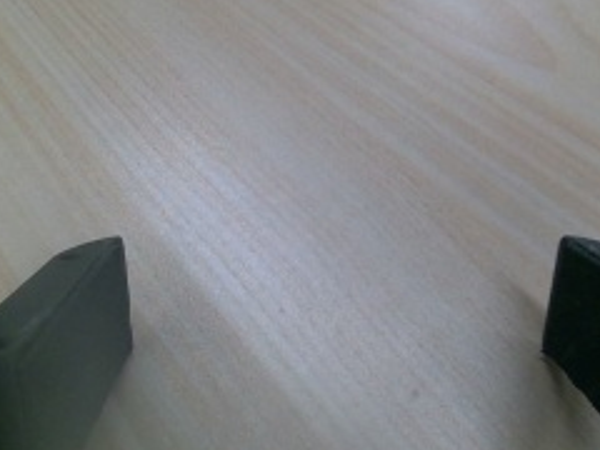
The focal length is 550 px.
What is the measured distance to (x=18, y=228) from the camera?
0.115m

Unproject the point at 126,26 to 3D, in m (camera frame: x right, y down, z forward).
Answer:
(-0.047, -0.054, 0.147)

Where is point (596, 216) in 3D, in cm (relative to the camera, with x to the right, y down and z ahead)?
(6.4, -0.2, 11.8)

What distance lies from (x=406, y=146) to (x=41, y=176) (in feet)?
0.274

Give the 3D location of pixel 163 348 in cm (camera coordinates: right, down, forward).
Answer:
(-2.6, 2.4, 10.2)

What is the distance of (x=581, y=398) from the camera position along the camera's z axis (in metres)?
0.099

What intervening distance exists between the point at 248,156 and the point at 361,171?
0.026 metres

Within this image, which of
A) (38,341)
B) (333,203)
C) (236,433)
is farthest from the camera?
(333,203)

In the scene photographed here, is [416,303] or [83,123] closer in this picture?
[416,303]

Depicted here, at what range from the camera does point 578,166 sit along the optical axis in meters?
0.125

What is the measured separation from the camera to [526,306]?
10.7 cm

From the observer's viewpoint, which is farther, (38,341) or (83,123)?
(83,123)

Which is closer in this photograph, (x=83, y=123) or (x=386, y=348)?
(x=386, y=348)

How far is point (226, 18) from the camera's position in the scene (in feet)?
0.486

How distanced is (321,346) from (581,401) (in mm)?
48

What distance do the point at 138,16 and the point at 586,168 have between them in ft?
0.395

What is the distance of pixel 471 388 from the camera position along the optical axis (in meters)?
0.099

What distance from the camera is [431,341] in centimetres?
10.4

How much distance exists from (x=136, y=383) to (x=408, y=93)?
91mm

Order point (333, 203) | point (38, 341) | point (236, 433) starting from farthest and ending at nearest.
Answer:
1. point (333, 203)
2. point (236, 433)
3. point (38, 341)

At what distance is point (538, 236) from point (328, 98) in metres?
0.058

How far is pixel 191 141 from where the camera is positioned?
127mm

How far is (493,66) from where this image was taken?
0.140 meters
